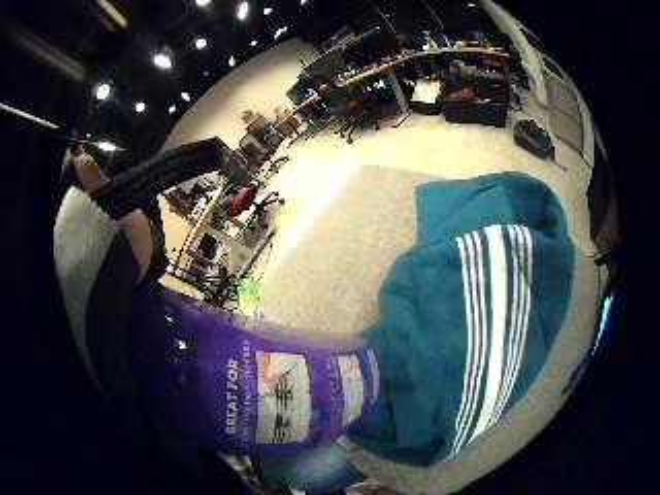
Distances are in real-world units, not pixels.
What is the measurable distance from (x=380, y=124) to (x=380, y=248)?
2.16 metres

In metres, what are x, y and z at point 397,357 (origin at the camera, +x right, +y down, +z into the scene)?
(0.062, 0.120, 0.124)

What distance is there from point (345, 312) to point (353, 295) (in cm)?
2.8

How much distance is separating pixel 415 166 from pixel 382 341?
1246 millimetres

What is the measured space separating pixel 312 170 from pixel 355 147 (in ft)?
2.23

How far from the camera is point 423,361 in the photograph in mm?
103

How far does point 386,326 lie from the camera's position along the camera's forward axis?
15.7 cm

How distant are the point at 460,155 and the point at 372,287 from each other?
122.9 cm

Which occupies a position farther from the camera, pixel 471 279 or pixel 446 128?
pixel 446 128

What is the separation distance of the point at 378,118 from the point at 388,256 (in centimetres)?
244.9

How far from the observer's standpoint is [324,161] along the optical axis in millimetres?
1972

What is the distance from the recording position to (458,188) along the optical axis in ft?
0.66

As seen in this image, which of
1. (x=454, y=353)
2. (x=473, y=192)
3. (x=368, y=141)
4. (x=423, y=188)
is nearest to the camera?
(x=454, y=353)

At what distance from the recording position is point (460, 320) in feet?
0.35

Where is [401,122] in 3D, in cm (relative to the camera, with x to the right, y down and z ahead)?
(75.9, -133.0, 143.0)

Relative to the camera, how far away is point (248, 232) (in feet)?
6.84

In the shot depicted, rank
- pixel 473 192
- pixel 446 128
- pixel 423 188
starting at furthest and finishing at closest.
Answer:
pixel 446 128
pixel 423 188
pixel 473 192

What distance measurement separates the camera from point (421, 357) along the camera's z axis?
0.351 feet

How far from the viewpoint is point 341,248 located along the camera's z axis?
289 mm

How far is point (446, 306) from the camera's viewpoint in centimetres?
11.9

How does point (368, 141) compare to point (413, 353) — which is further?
point (368, 141)

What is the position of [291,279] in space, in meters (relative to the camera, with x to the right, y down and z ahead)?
(-0.092, 0.088, 0.319)

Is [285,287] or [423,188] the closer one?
[423,188]
